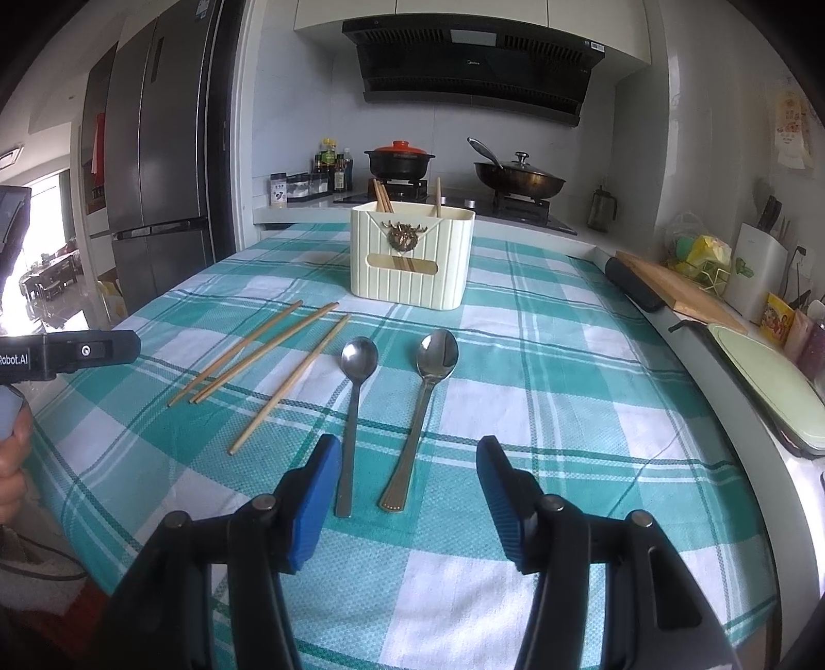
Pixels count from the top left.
Does the cream utensil holder at (x=428, y=275) fit in 0.3 m of space side to side? Yes.
Which is closer to where the photo was taken from, the large spoon at (x=436, y=356) or the cutting board at (x=654, y=273)? large spoon
Estimate depth: the fridge at (x=187, y=170). Answer in m. Digits only. 0.741
